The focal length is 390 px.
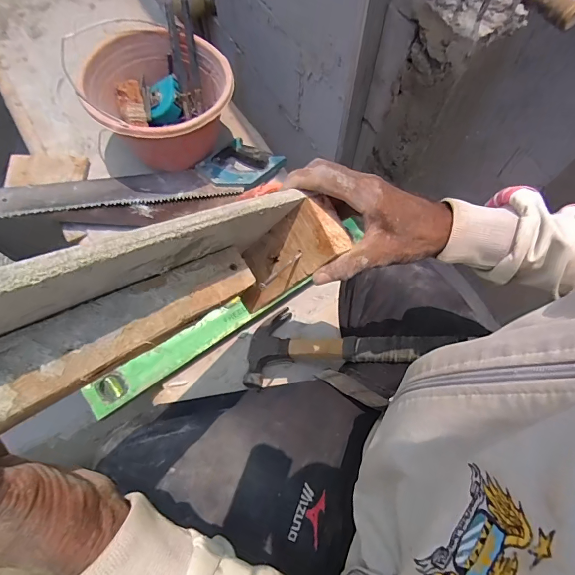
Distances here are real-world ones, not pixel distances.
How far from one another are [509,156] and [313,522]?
1936 millimetres

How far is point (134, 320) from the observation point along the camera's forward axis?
0.240 metres

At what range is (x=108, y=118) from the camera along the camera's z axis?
62.1cm

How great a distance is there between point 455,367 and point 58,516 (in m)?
0.246

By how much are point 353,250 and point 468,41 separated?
0.310m

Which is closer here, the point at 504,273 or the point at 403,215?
the point at 403,215

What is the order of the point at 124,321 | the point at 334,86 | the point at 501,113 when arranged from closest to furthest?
the point at 124,321
the point at 334,86
the point at 501,113

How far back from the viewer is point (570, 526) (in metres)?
0.133

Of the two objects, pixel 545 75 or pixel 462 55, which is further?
pixel 545 75

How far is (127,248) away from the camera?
19.6cm

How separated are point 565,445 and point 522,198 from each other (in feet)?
0.822

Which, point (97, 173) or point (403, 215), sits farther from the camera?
point (97, 173)

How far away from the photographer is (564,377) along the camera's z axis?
0.183 m

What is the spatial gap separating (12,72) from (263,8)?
1.866ft

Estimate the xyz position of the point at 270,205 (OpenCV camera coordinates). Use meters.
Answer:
(-0.013, -0.062, 0.295)

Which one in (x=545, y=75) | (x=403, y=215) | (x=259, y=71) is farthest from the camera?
(x=545, y=75)

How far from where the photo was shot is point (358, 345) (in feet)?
1.863

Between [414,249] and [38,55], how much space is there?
98.5 centimetres

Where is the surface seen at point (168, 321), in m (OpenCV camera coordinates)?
(-0.078, 0.022, 0.256)

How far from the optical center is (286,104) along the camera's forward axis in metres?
0.973

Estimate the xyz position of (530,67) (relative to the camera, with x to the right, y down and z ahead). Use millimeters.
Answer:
(929, -840, 1490)

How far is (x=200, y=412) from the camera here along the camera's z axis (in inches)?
21.68

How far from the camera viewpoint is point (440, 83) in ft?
1.678
